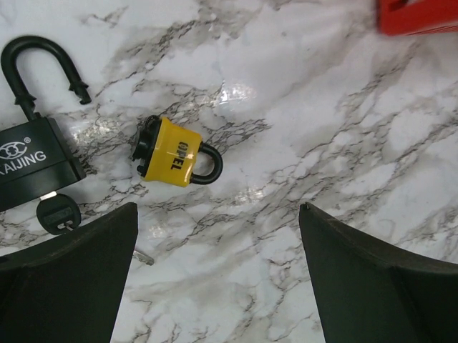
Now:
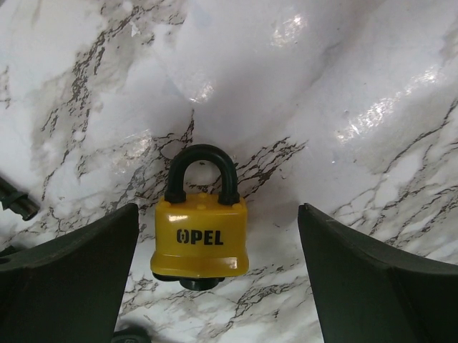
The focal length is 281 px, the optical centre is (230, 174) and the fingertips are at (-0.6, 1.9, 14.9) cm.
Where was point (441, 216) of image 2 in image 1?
[321, 193]
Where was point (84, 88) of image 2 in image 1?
[168, 41]
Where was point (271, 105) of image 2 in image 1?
[262, 98]
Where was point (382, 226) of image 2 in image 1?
[294, 190]
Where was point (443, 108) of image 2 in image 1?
[331, 133]
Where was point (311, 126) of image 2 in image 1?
[276, 118]
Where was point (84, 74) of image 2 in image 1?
[172, 35]
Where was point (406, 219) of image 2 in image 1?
[306, 189]
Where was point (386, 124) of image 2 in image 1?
[308, 131]
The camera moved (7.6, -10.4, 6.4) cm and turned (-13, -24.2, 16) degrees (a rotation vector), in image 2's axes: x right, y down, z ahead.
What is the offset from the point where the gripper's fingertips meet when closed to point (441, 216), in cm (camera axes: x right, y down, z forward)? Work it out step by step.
In image 1: (321, 193)
Lens distortion: small
With the camera's turn undone = (321, 193) rotated by (13, 24.2, -16) degrees = (480, 70)
Parallax in y = 70 - 216 = -146 px
Pixels from centre = 70 - 174 = -104 px
Depth = (focal length * move down - pixels from centre * move ahead) / parallax = (281 * (-10.4) - (-104) * 6.4) / (-146) = (-2922.4 - (-665.6)) / (-146) = -2256.8 / (-146) = 15.5 cm
Right of the camera = (x - centre x) * depth / focal length = (441 - 230) * 15.5 / 281 = 11.6 cm
Down from the camera = (y - centre y) * depth / focal length = (216 - 174) * 15.5 / 281 = 2.3 cm
Offset = (right, down, depth) - fingertips = (11.6, 2.3, 15.5) - (-0.6, 1.9, 14.9) = (12.2, 0.4, 0.6) cm
Would closing now pinch that exact spot? no
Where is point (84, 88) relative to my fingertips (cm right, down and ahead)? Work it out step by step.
In image 1: (168, 41)
Lens distortion: small
With the camera's turn undone = (168, 41) rotated by (13, 24.2, -16) degrees = (239, -33)
Parallax in x = 239 - 84 = 155 px
Pixels from centre = 239 - 230 = 9 px
Depth = (focal length * move right - pixels from centre * move ahead) / parallax = (281 * 7.6 - 9 * 6.4) / 155 = (2135.6 - 57.6) / 155 = 2078 / 155 = 13.4 cm
Right of the camera: about -7.1 cm
Down from the camera: about -4.2 cm
Offset = (right, down, depth) - fingertips = (-7.1, -4.2, 13.4) - (-0.6, 1.9, 14.9) = (-6.5, -6.1, -1.5) cm
Would closing now pinch that exact spot? no
